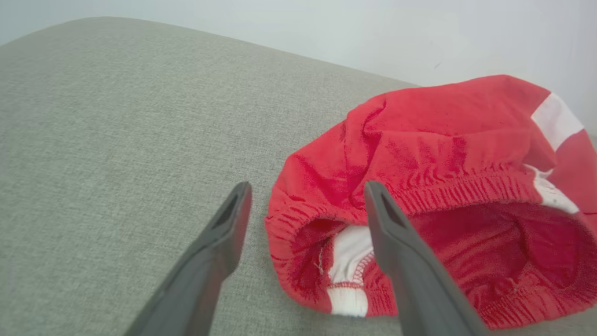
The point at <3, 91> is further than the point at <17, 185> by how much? 6.1 cm
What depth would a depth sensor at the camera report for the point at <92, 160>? 18.0 cm
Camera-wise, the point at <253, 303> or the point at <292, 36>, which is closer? the point at <253, 303>
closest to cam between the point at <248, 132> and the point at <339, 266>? the point at <339, 266>
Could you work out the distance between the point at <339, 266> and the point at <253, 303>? 5.0 cm
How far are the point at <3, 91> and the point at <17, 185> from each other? 12.0 cm
